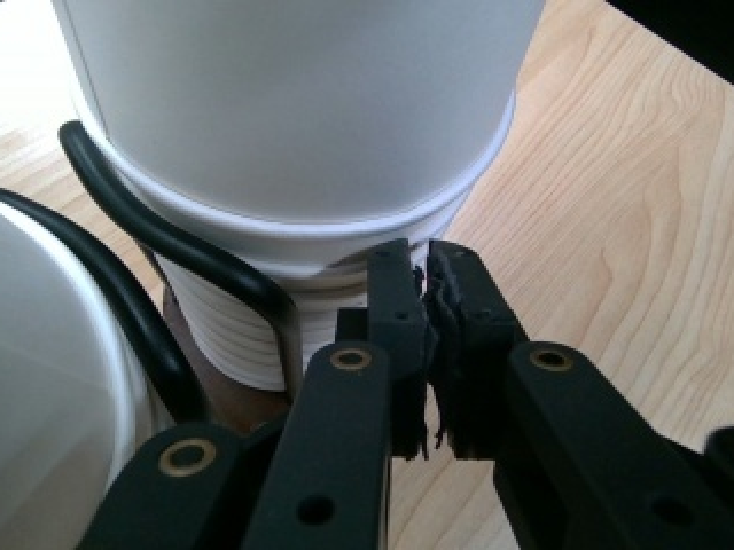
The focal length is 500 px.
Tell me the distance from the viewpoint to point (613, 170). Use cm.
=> 29.6 cm
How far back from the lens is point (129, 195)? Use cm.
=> 10.1 cm
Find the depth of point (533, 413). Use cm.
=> 6.2 cm
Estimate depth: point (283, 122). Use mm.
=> 79 mm
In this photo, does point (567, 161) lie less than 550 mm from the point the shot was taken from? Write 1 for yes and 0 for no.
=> 1
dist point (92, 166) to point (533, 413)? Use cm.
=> 9.5 cm
